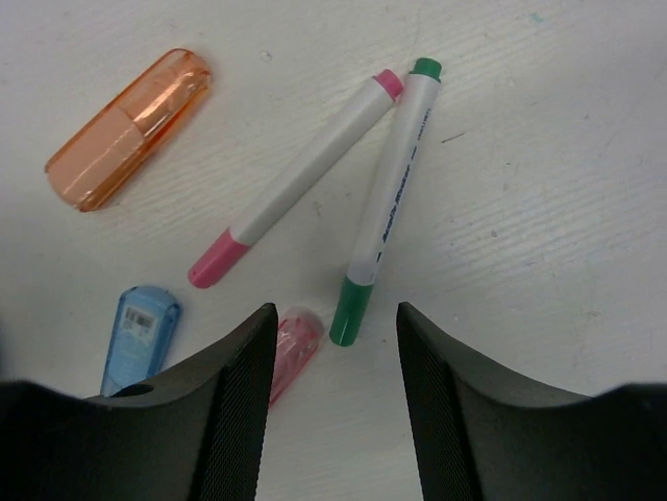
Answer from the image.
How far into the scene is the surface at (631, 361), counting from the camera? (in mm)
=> 181 millimeters
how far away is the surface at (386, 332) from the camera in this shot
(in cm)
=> 18.9 centimeters
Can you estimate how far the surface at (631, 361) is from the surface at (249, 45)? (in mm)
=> 214 millimeters
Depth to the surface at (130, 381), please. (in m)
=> 0.194 meters
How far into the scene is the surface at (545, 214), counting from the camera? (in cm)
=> 17.0 centimeters
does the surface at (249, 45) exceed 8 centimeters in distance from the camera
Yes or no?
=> Yes
